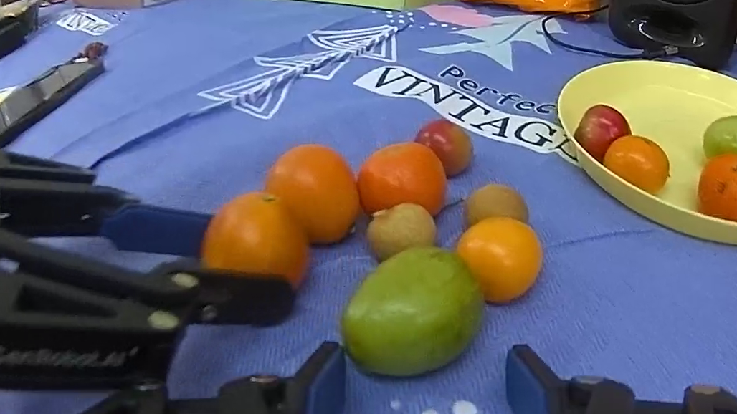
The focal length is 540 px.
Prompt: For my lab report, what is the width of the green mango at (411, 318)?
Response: approximately 1.8 in

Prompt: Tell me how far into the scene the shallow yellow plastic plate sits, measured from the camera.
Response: approximately 13.5 in

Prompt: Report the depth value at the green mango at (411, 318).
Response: approximately 6.0 in

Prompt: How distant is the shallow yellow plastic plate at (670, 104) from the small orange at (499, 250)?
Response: approximately 9.1 in

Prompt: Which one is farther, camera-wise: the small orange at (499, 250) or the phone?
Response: the phone

